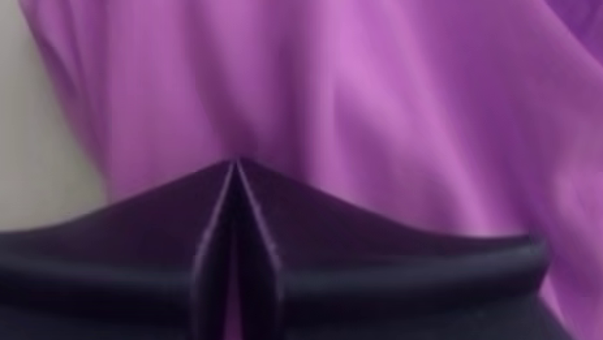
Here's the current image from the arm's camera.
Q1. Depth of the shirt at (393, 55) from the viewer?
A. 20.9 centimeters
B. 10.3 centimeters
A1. B

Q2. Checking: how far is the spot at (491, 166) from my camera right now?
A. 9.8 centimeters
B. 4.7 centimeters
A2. A

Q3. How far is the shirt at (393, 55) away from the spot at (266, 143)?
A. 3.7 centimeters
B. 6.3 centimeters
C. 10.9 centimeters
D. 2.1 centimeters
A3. A

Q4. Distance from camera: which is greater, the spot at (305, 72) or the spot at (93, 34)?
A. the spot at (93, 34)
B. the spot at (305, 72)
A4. A

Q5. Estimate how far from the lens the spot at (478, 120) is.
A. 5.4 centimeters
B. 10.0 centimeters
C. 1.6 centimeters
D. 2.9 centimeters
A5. B

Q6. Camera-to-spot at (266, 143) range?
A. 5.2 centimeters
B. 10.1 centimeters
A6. B

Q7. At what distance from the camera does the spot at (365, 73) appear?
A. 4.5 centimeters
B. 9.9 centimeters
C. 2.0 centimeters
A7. B

